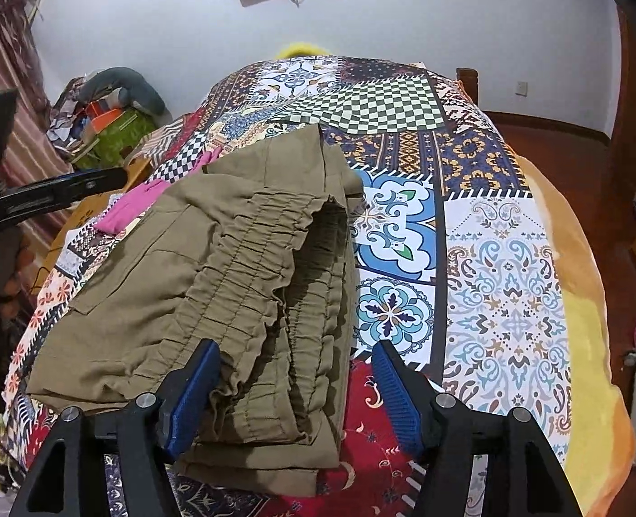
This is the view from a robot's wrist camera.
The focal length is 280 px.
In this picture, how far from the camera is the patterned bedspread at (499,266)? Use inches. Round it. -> Approximately 7 inches.
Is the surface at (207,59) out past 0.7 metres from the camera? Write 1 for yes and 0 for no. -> 1
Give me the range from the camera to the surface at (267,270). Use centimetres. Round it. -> Approximately 14 centimetres.
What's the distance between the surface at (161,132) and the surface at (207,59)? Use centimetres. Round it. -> Approximately 63 centimetres.
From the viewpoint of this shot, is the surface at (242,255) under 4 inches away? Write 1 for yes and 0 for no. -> 0
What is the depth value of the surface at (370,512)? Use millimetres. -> Approximately 88 millimetres.
